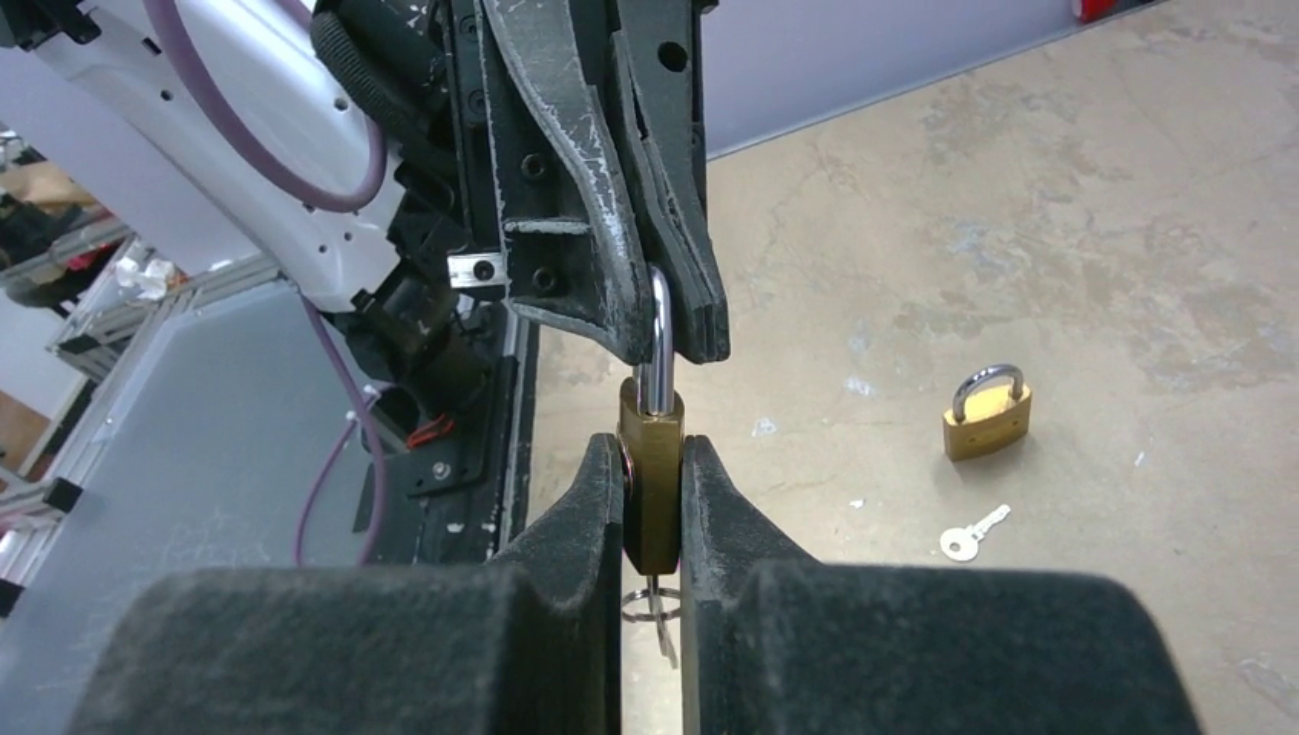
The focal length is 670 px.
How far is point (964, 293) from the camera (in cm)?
46.7
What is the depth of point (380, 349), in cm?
46.2
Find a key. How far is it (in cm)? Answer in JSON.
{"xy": [958, 542], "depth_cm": 36.6}
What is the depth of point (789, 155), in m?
0.638
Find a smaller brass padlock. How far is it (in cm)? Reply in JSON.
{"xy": [985, 420], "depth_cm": 36.5}
